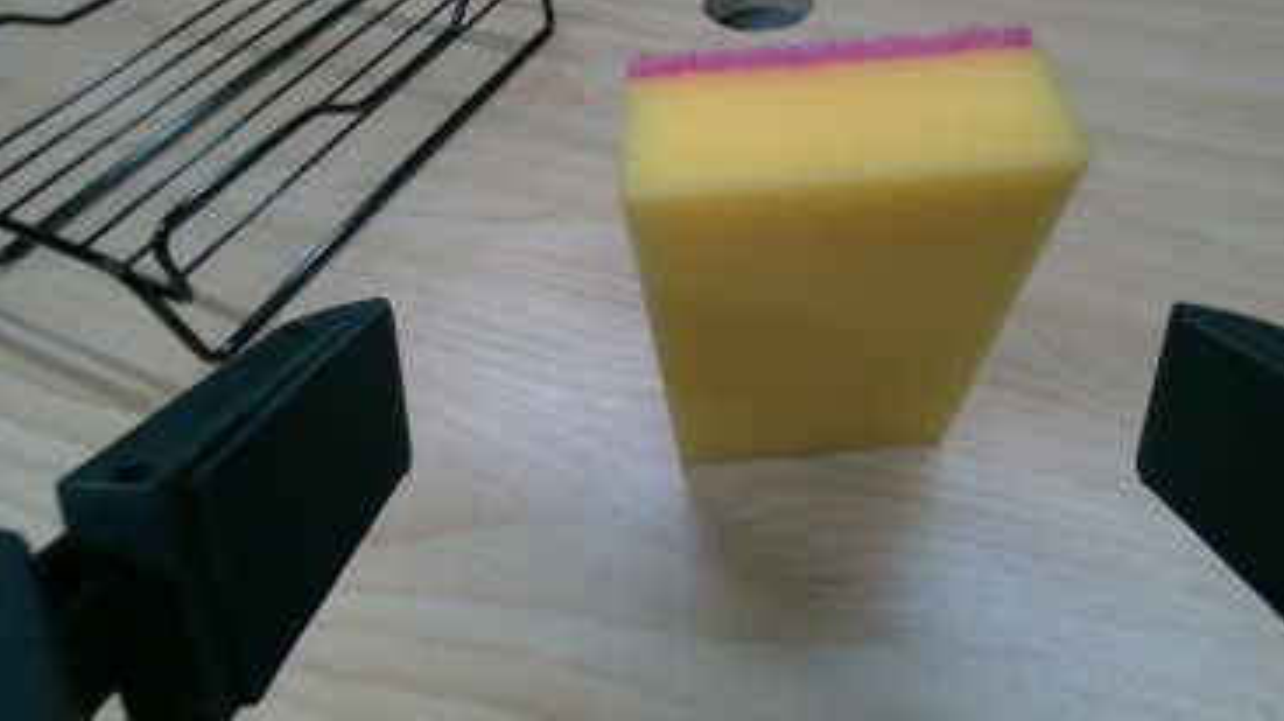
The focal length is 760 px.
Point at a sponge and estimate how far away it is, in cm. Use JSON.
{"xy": [851, 169], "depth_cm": 11.2}
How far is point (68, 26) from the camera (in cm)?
36.4
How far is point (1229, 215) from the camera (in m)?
0.246
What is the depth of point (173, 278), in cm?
19.2
